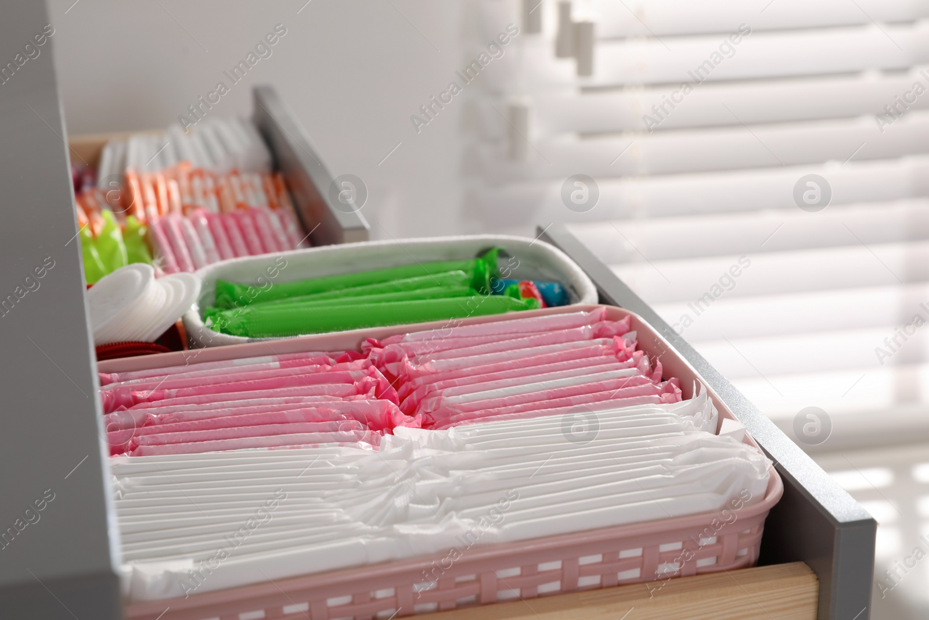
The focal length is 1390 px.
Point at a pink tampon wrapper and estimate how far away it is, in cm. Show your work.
Pixel: (240, 387)
Endpoints: (103, 399), (388, 385)
Span in pixels = √((388 - 103)² + (399 - 385)²) = 285 px
Physical span ≈ 9.0 cm
Depth = focal length · physical span / span in pixels = 1390 · 9.0 / 285 = 43.9 cm
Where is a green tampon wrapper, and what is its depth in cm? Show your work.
Pixel: (360, 314)
Endpoints: (212, 325), (538, 303)
Span in pixels = √((538 - 212)² + (325 - 303)²) = 327 px
Physical span ≈ 11.6 cm
Depth = focal length · physical span / span in pixels = 1390 · 11.6 / 327 = 49.3 cm
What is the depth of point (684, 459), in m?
0.398
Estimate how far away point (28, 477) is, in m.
0.303
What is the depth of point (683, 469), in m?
0.394
